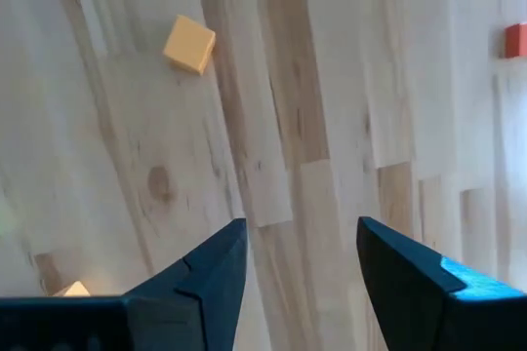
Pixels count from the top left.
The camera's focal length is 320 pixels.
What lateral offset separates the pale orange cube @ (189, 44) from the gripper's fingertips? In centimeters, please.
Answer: left: 7.2
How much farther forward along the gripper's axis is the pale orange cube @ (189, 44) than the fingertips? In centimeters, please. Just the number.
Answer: 15.1
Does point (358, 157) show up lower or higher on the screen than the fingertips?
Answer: higher
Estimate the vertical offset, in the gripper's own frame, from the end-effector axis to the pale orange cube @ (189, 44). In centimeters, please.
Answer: up: 6.5
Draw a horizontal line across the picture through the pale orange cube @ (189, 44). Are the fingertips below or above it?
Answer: below
